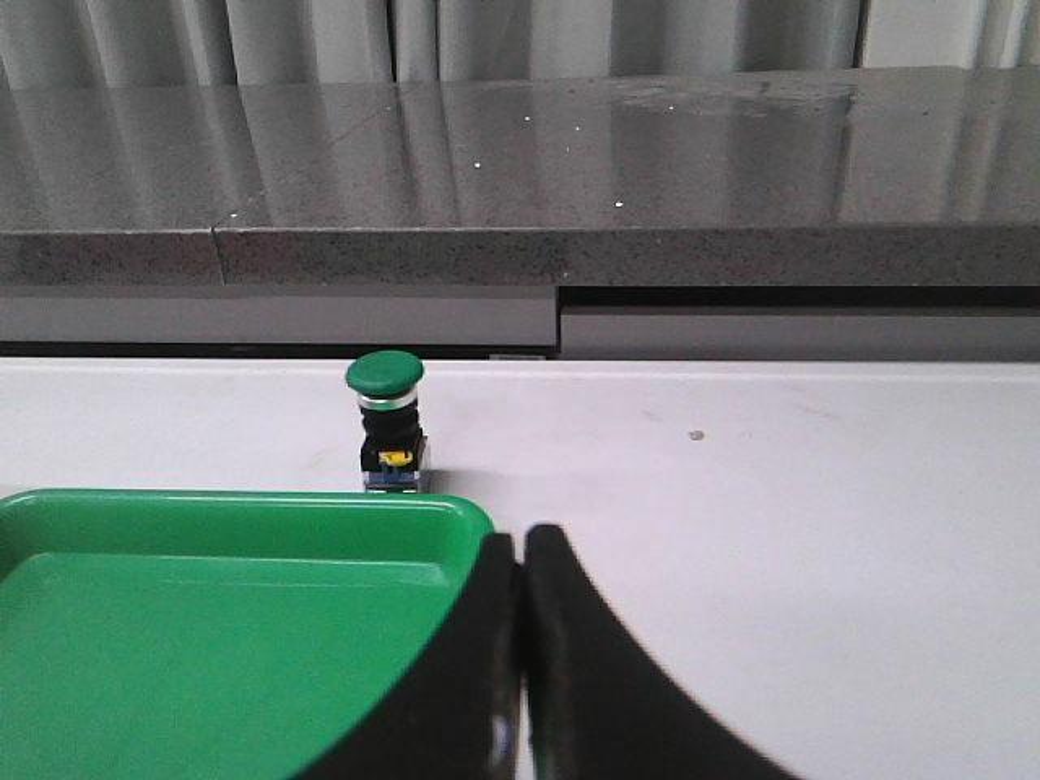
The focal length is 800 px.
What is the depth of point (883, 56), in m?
1.002
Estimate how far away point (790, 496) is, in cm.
41.4
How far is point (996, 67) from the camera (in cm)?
97.7
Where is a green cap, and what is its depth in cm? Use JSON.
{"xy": [387, 372], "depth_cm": 39.1}
